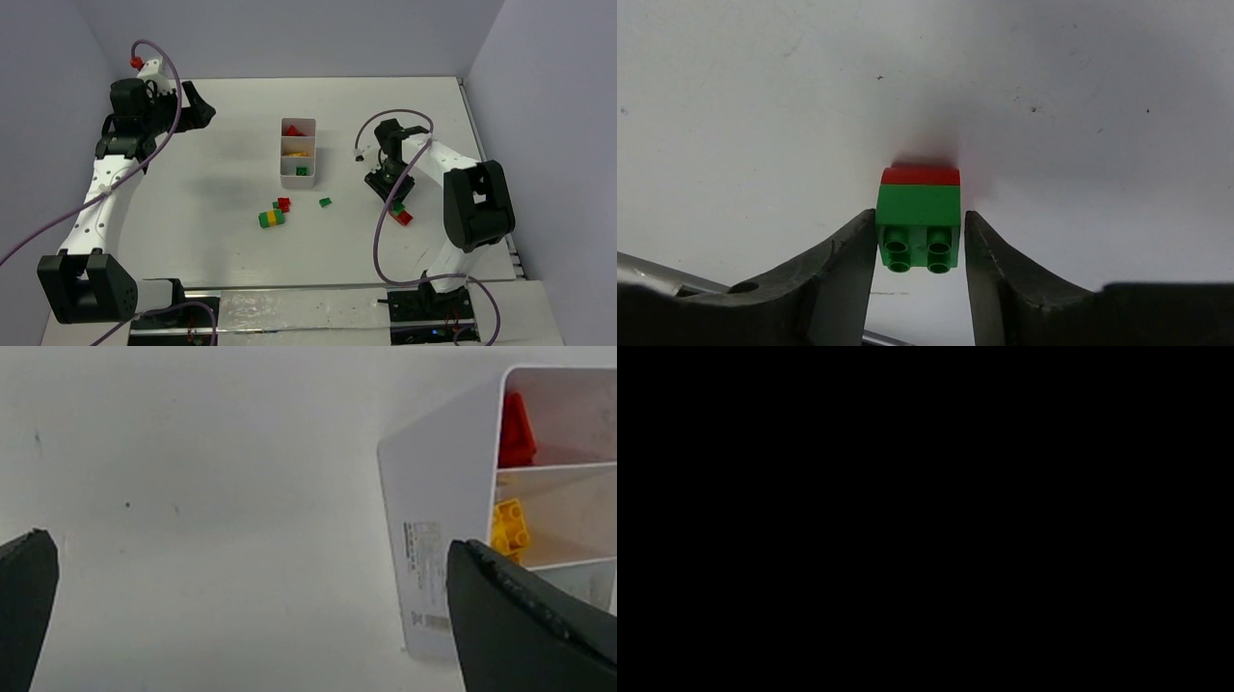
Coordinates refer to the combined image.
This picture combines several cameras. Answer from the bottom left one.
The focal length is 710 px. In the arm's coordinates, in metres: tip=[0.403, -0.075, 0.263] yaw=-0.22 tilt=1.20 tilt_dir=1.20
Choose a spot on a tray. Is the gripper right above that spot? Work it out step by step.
Tray: at (443, 516)
Where the gripper would land: (102, 623)
Offset right in the picture ≈ 0.173 m
Offset up in the picture ≈ 0.060 m
Picture right, in the arm's axes = (cos(yaw), sin(yaw)) = (cos(-0.22), sin(-0.22)) = (0.976, -0.218)
Picture up, in the arm's axes = (-sin(yaw), cos(yaw)) = (0.218, 0.976)
Move = offset right · picture right + offset up · picture up = 0.173 · (0.976, -0.218) + 0.060 · (0.218, 0.976) = (0.182, 0.021) m
Goal = tip + move = (0.403, -0.075) + (0.182, 0.021) = (0.585, -0.054) m
Length of the move = √(0.182² + 0.021²) = 0.183 m
Lined up (within 0.02 m)? 0.183 ≥ 0.02, so no
